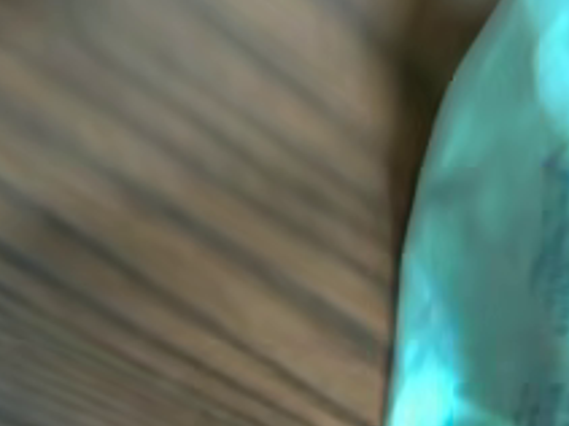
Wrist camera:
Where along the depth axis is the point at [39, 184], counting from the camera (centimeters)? 9.5 centimeters
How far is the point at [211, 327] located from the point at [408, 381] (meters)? 0.031 meters
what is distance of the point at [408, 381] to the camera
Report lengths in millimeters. 123 millimeters
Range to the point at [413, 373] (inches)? 4.8 inches
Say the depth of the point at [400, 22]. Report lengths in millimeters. 103 millimeters
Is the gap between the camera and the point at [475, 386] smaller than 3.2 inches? no
